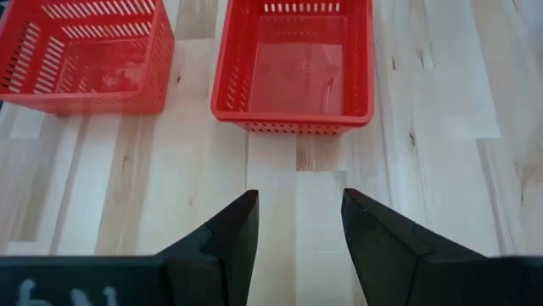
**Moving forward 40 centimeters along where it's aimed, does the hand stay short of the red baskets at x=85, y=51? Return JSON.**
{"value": false}

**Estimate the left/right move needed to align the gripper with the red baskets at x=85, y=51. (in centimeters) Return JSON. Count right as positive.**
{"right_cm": -21.9}

